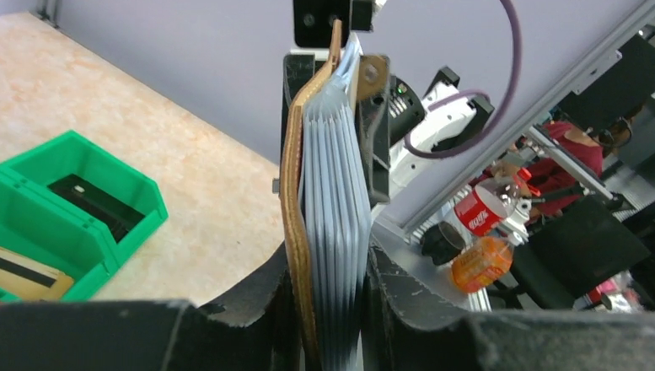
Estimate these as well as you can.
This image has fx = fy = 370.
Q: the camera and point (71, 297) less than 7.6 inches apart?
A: no
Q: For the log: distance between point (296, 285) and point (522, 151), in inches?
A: approx. 44 inches
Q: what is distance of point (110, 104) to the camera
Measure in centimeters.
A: approx. 73 centimeters
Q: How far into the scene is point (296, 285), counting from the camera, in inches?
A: approx. 4 inches
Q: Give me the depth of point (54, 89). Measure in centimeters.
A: approx. 67 centimeters
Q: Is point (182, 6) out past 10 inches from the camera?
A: yes
